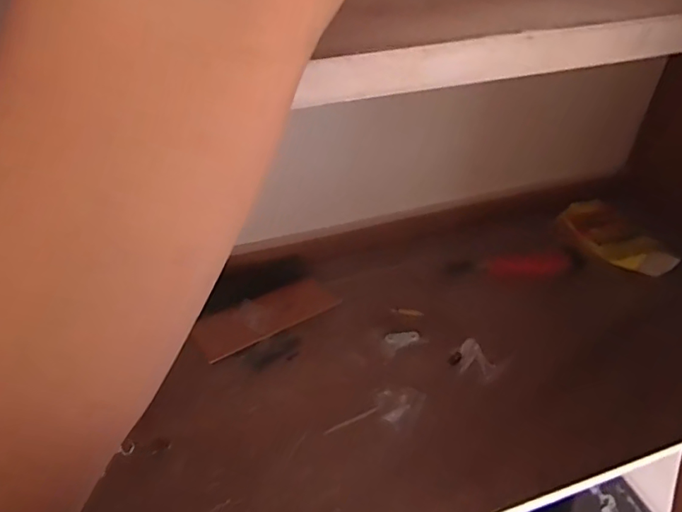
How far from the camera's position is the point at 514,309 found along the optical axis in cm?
63.9

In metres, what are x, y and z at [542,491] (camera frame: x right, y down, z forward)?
(0.183, 0.214, 0.479)

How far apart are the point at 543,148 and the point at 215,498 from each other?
63.9 centimetres

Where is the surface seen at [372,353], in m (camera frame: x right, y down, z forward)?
(0.035, 0.110, 0.594)

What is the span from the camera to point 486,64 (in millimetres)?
212

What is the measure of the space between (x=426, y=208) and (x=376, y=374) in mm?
316

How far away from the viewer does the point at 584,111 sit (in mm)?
749

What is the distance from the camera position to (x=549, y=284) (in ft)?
2.22

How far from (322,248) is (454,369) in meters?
0.27

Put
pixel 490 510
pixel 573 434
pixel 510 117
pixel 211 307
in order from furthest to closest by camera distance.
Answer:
pixel 510 117 → pixel 211 307 → pixel 573 434 → pixel 490 510

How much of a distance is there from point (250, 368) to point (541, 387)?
0.31 m

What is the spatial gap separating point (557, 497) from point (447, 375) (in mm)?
151

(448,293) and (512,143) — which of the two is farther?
(512,143)

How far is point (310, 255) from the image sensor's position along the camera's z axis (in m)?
0.73

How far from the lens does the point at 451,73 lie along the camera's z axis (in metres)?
0.21

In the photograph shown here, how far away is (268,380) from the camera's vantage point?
0.56 metres

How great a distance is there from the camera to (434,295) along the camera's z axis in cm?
67.2

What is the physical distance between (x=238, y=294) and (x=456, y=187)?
0.37m

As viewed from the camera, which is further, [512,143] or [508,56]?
[512,143]

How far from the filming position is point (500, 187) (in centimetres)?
80.8

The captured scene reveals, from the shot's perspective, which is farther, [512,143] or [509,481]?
[512,143]

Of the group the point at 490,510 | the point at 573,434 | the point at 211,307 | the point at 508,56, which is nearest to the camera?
the point at 508,56

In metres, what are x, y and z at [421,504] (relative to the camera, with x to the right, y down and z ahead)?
(0.071, 0.221, 0.466)
